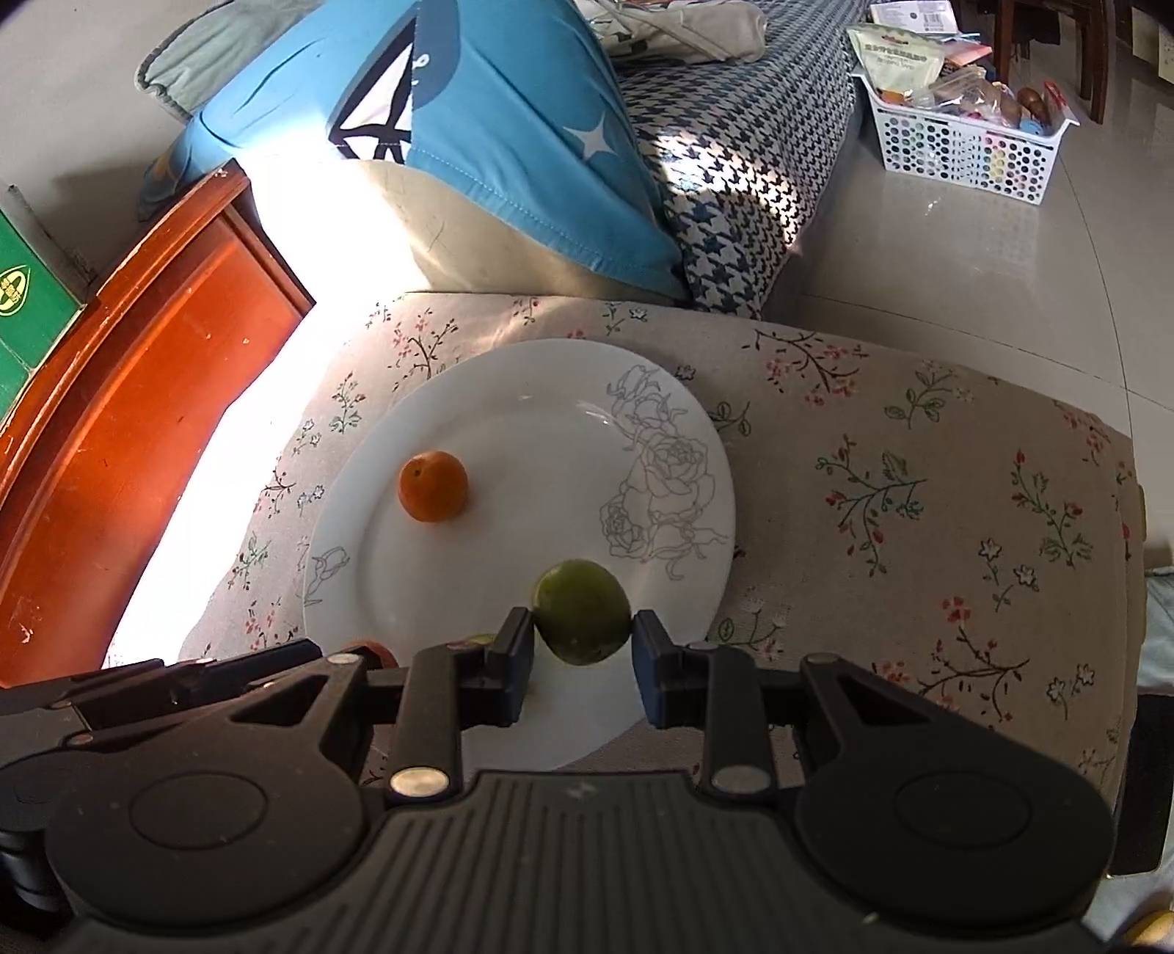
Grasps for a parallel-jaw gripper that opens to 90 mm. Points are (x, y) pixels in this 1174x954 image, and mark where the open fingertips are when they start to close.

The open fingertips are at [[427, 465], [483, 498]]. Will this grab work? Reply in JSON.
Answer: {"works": true}

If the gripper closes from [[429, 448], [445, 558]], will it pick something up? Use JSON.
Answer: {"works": true}

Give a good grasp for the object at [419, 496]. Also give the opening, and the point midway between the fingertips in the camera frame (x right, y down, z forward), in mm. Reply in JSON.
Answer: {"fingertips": [[448, 561], [451, 436]], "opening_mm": 67, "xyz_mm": [-59, 0, 244]}

